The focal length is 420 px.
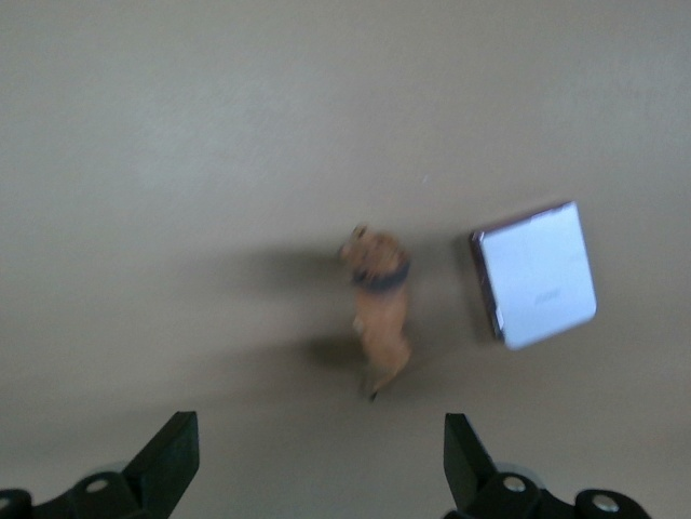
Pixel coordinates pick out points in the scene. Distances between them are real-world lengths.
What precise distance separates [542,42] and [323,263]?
0.690ft

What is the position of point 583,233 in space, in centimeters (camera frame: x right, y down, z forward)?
(17.3, -2.3, 30.7)

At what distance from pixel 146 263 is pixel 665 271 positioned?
0.381m

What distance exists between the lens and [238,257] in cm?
28.0

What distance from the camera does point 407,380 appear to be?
0.310m

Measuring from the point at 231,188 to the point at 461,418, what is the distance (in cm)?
20.1

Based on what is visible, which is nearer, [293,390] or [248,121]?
[248,121]

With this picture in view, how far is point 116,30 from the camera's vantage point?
0.249 m

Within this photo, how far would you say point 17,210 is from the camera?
0.260 m

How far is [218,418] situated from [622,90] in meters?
0.369

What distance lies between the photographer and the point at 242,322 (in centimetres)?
28.8

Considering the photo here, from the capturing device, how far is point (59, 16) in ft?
0.803

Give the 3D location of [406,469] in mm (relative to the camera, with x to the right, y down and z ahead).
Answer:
(45, 159, 323)

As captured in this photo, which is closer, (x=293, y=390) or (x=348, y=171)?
(x=348, y=171)

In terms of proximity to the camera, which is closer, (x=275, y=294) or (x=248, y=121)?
(x=248, y=121)

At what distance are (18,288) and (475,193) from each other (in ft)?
1.015

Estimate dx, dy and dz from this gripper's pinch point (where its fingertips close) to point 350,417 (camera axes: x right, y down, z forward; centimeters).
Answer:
(1.1, 5.2, 14.5)

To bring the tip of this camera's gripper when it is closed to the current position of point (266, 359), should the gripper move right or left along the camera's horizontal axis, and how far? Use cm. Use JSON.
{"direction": "left", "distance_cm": 4.8}

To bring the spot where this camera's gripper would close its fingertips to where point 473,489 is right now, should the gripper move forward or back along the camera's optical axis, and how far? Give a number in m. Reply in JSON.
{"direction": "back", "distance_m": 0.051}

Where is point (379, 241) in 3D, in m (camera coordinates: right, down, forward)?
(0.017, -0.012, 0.229)

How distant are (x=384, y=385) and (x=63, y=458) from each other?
23.1cm

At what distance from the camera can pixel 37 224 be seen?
10.32 inches

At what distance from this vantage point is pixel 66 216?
0.864ft

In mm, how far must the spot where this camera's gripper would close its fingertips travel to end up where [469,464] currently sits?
65

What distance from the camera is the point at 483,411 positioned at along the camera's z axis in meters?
0.322
